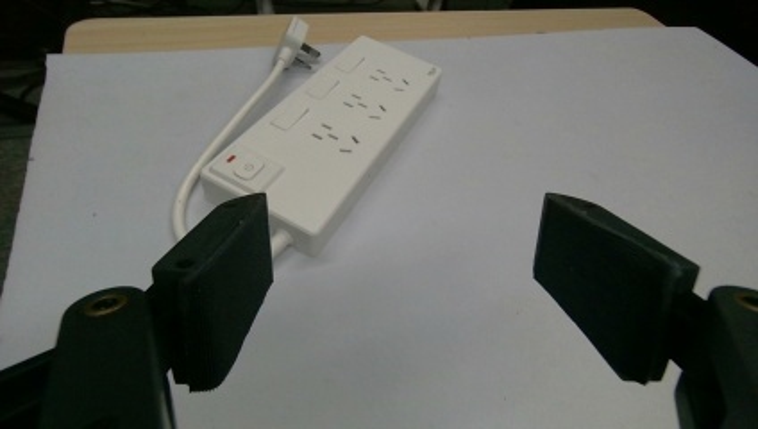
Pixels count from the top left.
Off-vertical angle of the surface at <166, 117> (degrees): 90
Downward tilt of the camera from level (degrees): 52
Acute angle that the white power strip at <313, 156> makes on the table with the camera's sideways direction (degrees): 63
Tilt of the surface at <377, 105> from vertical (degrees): 89
